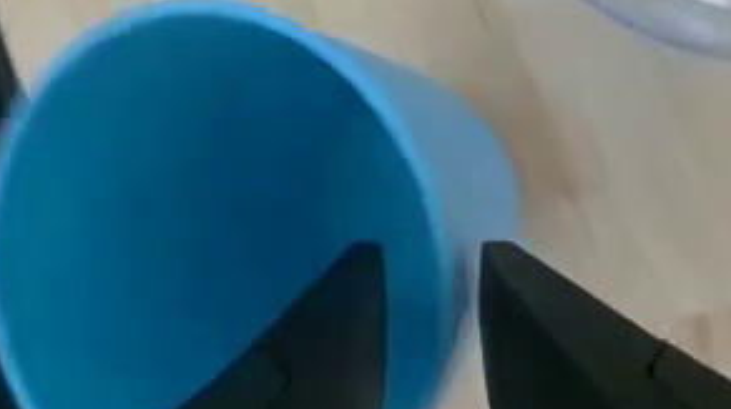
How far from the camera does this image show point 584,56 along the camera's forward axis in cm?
19.2

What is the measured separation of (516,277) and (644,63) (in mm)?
112

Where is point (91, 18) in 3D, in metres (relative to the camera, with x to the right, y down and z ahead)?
(-0.084, -0.057, 0.246)

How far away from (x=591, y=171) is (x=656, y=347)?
0.124 meters

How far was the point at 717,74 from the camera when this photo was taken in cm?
18.2

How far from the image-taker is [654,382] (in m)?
0.069

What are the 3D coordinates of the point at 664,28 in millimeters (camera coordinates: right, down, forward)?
(69, -41, 185)

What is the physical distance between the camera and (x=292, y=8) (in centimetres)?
22.0

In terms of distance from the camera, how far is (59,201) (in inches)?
4.93

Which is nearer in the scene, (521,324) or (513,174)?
(521,324)

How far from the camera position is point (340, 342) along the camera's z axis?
0.076m

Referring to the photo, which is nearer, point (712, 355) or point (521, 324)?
point (521, 324)

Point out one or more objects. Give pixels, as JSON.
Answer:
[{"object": "blue cup", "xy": [172, 201]}]

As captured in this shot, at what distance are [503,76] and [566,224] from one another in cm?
3.9

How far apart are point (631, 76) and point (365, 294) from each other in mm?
125

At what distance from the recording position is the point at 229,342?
0.153m

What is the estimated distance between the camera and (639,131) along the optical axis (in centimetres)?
18.9

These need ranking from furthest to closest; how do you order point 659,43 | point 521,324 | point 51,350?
1. point 659,43
2. point 51,350
3. point 521,324
